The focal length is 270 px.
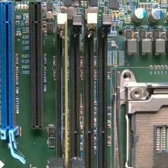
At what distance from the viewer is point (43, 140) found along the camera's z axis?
199mm

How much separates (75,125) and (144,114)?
5.2 centimetres

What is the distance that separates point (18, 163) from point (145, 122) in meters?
0.099

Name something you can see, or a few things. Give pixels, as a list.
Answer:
- ram (65, 85)

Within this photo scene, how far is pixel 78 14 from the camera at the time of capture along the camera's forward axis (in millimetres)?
199

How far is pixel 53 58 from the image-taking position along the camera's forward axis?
0.654 ft

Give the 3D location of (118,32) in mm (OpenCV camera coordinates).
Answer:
(25, -39, 206)

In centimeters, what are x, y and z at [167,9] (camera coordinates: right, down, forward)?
(6.2, -5.6, 21.1)

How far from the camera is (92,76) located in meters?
0.202

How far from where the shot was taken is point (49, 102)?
199mm

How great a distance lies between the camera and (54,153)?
201 millimetres

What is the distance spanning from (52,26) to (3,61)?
43 millimetres

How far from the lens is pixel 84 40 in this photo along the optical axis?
199 mm

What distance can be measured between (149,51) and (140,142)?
6.7cm

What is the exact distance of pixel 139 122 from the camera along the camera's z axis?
0.678 ft
